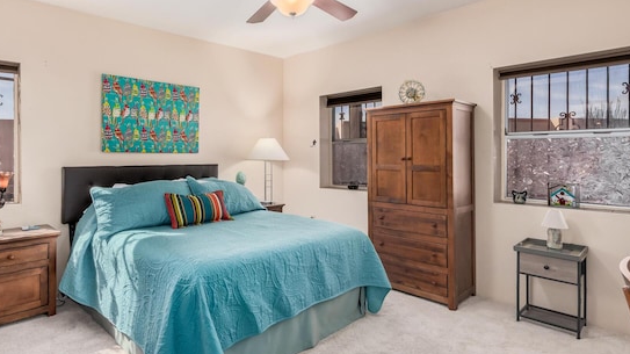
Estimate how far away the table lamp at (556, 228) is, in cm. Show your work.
Endpoints: (551, 208), (560, 249)
Actual size ≈ 31.8 cm
Size in pixels = √((560 - 551)² + (249 - 208)²) = 42 px
Focal length ≈ 390 px
Distance from the camera = focal length · actual size / size in pixels = 390 · 31.8 / 42 = 295.3 cm
